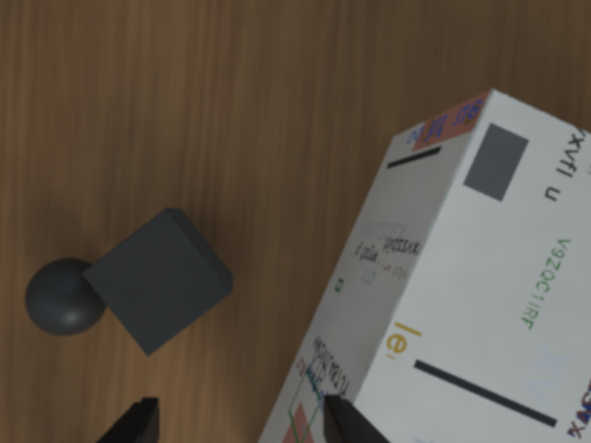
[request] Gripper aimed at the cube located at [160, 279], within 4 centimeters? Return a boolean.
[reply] False
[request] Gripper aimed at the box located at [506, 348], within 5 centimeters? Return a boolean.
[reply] False
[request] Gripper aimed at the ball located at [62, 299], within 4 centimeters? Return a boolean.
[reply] False
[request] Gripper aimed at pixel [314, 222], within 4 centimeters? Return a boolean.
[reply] False
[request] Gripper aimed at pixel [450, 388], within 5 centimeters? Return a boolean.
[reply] False
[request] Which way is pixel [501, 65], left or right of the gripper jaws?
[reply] Easy: right.
